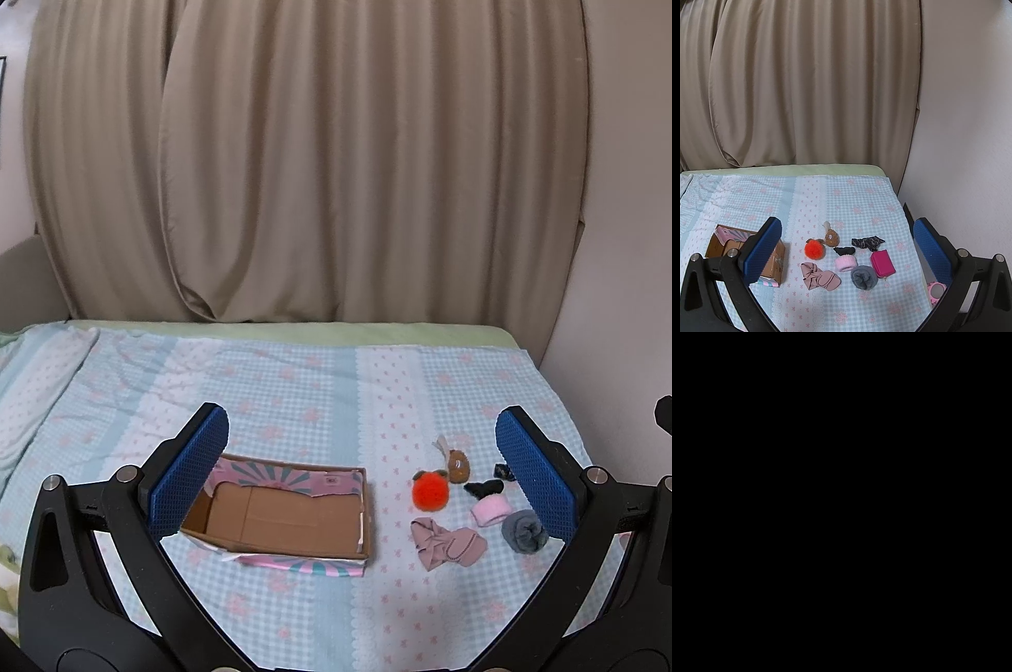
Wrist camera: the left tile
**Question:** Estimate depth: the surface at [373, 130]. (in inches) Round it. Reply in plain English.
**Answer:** The depth is 27 inches.

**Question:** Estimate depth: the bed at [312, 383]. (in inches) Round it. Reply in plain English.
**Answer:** The depth is 35 inches.

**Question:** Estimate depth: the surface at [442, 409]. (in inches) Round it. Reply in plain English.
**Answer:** The depth is 30 inches.

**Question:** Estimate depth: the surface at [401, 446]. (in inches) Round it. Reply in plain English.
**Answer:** The depth is 27 inches.

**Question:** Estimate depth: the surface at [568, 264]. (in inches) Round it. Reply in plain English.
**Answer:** The depth is 32 inches.

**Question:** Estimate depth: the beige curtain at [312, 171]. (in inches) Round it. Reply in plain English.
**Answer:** The depth is 30 inches.

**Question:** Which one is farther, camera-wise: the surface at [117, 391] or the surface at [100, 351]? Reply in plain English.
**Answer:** The farther one is the surface at [100, 351].

